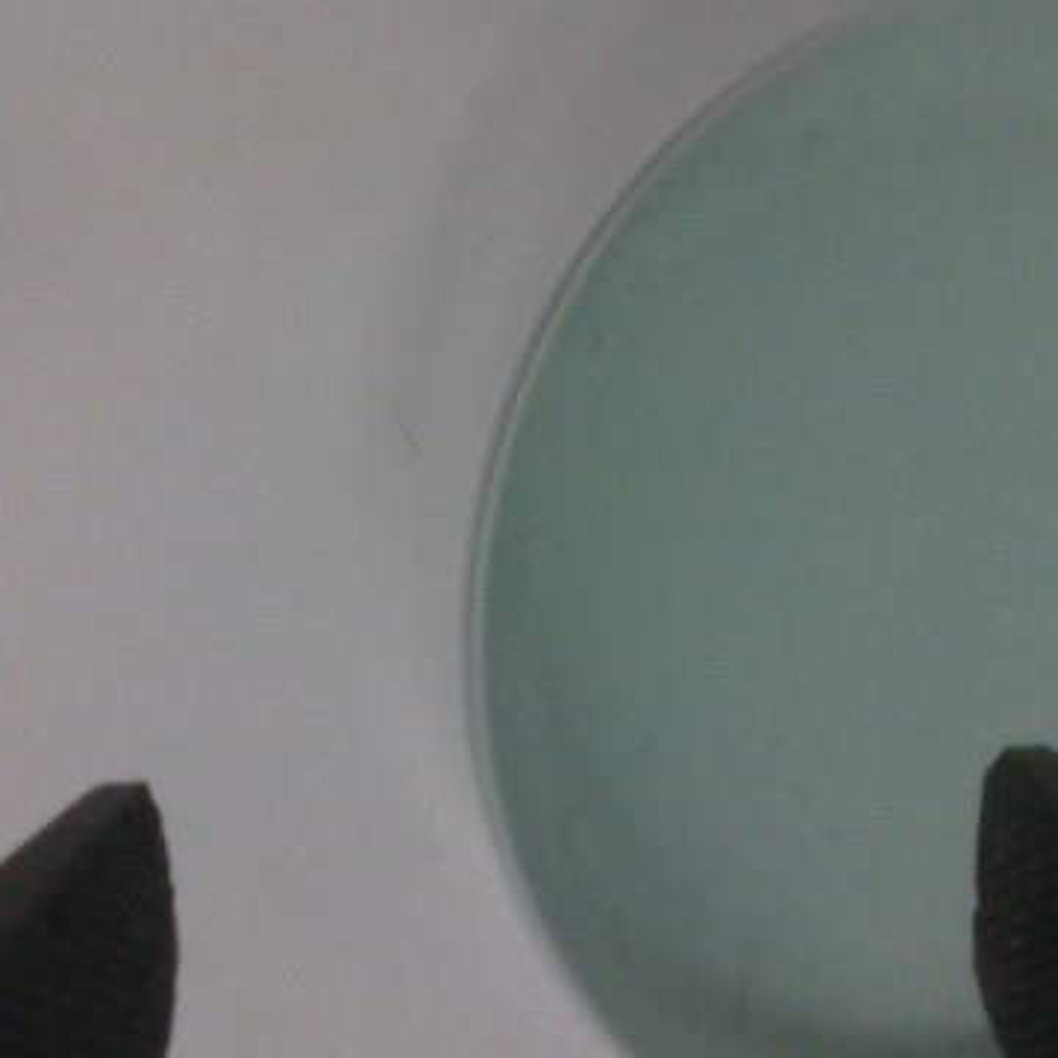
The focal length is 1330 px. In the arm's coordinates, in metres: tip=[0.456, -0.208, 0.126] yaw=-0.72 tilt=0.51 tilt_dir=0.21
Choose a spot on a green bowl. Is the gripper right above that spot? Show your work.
Green bowl: at (983, 504)
Spot straight below the gripper: (398, 741)
Error right in the picture ≈ 0.101 m
Error up in the picture ≈ 0.033 m
Picture right, in the arm's axes = (cos(yaw), sin(yaw)) = (cos(-0.72), sin(-0.72)) = (0.752, -0.659)
Picture up, in the arm's axes = (-sin(yaw), cos(yaw)) = (0.659, 0.752)
Move = error right * picture right + error up * picture up = 0.101 * (0.752, -0.659) + 0.033 * (0.659, 0.752) = (0.098, -0.042) m
Goal = tip + move = (0.456, -0.208) + (0.098, -0.042) = (0.554, -0.250) m
Length of the move = sqrt(0.098^2 + (-0.042)^2) = 0.107 m
Lined up (within 0.02 m)? 0.107 >= 0.02, so no
